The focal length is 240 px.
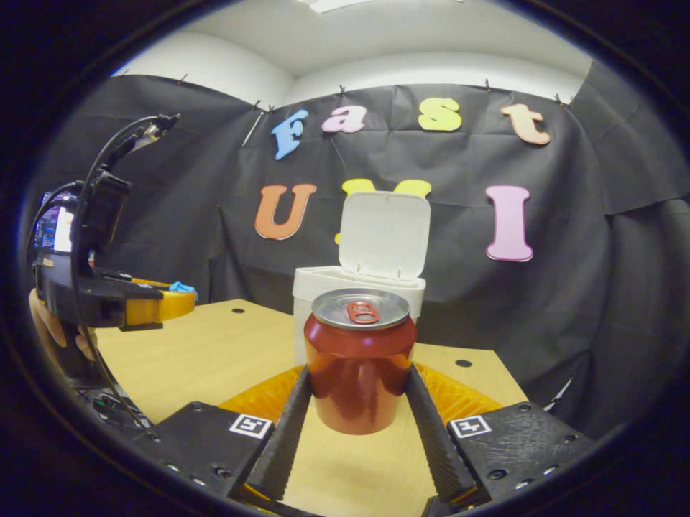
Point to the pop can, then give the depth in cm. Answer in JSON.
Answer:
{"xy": [359, 358], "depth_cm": 9.5}

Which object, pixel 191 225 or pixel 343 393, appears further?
pixel 191 225

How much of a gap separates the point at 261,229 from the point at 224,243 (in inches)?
10.95

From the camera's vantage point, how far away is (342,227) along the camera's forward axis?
0.509m

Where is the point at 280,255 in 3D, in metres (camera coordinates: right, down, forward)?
(-0.284, -0.017, 0.986)

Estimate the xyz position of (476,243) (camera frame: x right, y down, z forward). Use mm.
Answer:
(434, -62, 671)

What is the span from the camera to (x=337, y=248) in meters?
0.894

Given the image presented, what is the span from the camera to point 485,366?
1.757ft

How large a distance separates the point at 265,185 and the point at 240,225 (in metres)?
0.264

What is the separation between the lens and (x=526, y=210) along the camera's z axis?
0.582m

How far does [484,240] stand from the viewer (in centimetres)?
65.8

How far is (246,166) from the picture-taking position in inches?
44.46

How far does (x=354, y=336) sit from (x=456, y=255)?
710 millimetres

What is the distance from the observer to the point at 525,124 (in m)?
0.559

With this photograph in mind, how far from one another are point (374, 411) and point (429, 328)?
71.5 cm

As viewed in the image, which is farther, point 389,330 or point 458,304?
point 458,304

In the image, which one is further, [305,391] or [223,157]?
[223,157]

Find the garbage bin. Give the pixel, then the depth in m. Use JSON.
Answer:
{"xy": [325, 283], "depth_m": 0.324}

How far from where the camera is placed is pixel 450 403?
7.7 cm

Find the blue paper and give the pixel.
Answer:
(183,288)
